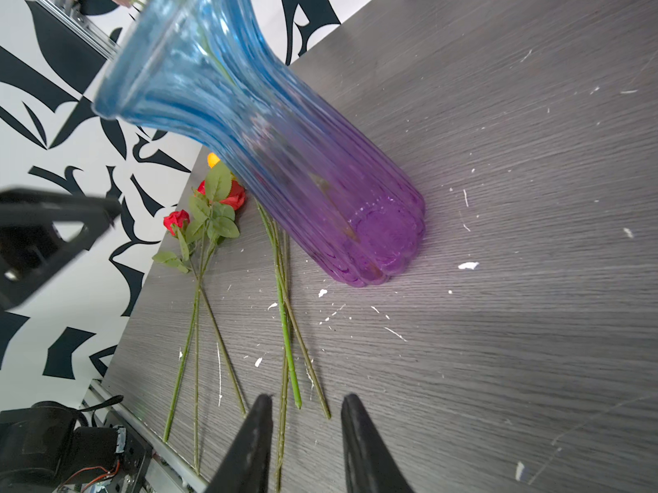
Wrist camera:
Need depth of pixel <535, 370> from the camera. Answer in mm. 167
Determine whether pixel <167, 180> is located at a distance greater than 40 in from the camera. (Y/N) N
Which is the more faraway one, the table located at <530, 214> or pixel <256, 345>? pixel <256, 345>
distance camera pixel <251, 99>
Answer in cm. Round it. 14
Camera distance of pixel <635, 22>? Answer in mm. 218
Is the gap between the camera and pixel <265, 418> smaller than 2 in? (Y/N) N
